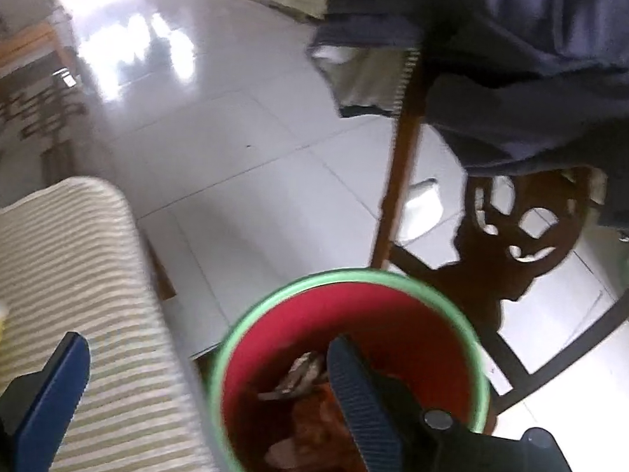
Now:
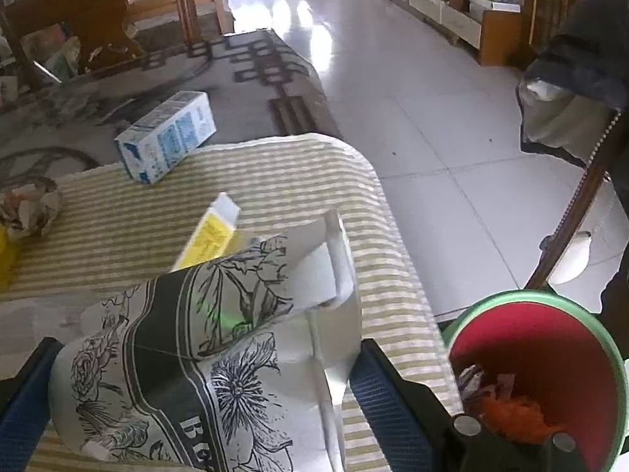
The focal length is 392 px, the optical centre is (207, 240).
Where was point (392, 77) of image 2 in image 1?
[240, 70]
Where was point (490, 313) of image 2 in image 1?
[285, 305]
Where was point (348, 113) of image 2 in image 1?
[200, 115]
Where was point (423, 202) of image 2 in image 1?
[285, 186]
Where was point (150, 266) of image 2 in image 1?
out of view
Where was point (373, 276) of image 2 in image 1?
[100, 312]
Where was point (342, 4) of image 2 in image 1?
[193, 7]
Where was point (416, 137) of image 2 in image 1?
[270, 124]
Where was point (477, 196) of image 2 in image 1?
[340, 166]
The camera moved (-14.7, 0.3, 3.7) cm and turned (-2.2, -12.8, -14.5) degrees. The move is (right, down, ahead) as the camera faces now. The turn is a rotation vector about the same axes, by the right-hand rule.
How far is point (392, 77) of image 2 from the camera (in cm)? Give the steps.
Same point in image 1: (240, 70)
Lens distortion: too large to triangulate
Depth by eye ~ 180.6 cm
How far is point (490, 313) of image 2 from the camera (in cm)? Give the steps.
Same point in image 1: (285, 305)
Lens distortion: too large to triangulate
Depth by eye ~ 30.7 cm
